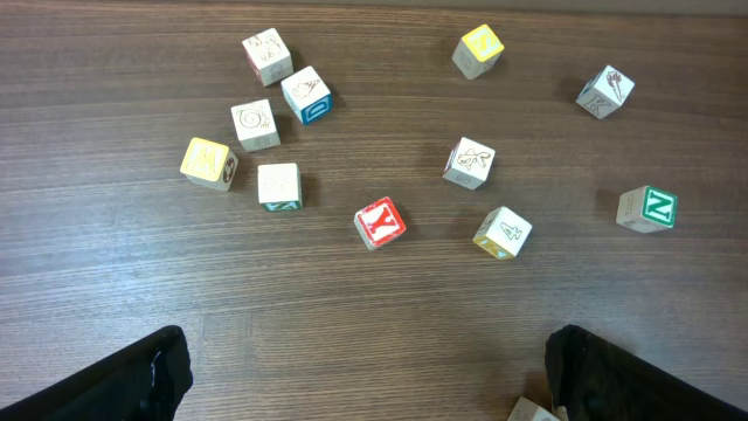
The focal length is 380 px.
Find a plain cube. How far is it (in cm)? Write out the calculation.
Position in the image: (471, 158)
Endpoints: (460, 185), (477, 143)
Size in pixels = √((477 - 460)² + (185 - 143)²) = 45 px
Real size ≈ 3.8 cm
Depth = focal length × real size / size in pixels = 380 × 3.8 / 45 = 32.1 cm
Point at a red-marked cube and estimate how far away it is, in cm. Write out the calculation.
Position in the image: (378, 220)
Endpoints: (360, 233), (397, 213)
Size in pixels = √((397 - 360)² + (233 - 213)²) = 42 px
Real size ≈ 3.2 cm
Depth = focal length × real size / size in pixels = 380 × 3.2 / 42 = 29.0 cm
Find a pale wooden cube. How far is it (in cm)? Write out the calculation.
Position in the image: (605, 91)
Endpoints: (589, 80), (622, 104)
Size in pixels = √((622 - 589)² + (104 - 80)²) = 41 px
Real size ≈ 3.6 cm
Depth = focal length × real size / size in pixels = 380 × 3.6 / 41 = 33.4 cm
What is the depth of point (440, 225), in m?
0.327
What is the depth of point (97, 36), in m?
0.336
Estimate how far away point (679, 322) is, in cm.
32.7
